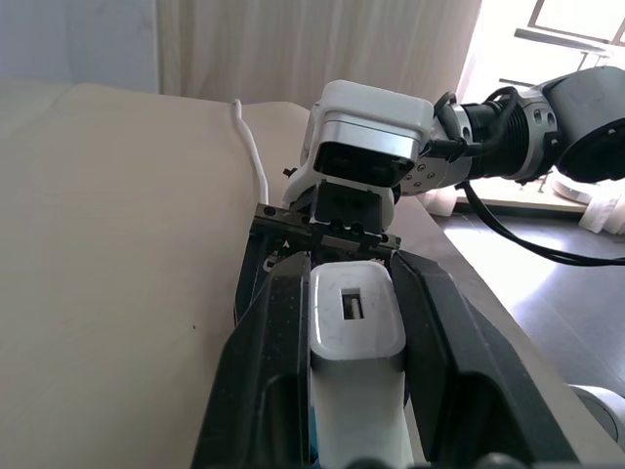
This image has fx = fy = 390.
Between pixel 570,397 and the white charger near 357,327, the one closer to the camera is the white charger near 357,327.
Between pixel 219,136 and pixel 282,325, the one closer to the camera is pixel 282,325.
Between pixel 437,184 and pixel 391,120, the one closer to the camera is pixel 391,120.
Between pixel 231,190 and pixel 431,301, the one closer to the camera is pixel 431,301.
A straight line from the white charger near 357,327 to pixel 282,325 would be 0.021 metres long.
A string stretched from pixel 570,397 to pixel 431,301 would measure 0.208 metres.
The straight-line distance between pixel 437,184 and pixel 391,120 is 0.155 metres.
Going straight from pixel 231,190 to pixel 219,136 covers 0.150 metres.
